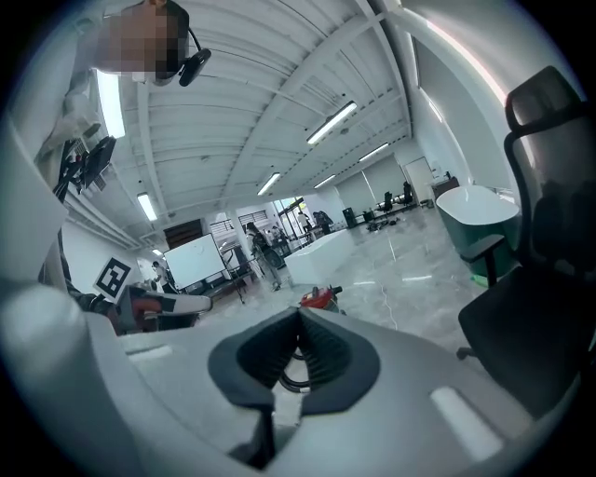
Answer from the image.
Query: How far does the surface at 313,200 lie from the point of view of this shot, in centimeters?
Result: Approximately 572.2 centimeters.
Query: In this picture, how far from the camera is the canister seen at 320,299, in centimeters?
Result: Approximately 101.4 centimeters.
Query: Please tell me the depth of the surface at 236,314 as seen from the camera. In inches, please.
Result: Approximately 93.0 inches.
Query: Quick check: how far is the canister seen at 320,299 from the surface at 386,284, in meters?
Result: Approximately 0.942 meters.
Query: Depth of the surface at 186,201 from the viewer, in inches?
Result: Approximately 124.2 inches.
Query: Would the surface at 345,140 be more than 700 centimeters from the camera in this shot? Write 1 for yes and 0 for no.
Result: 0
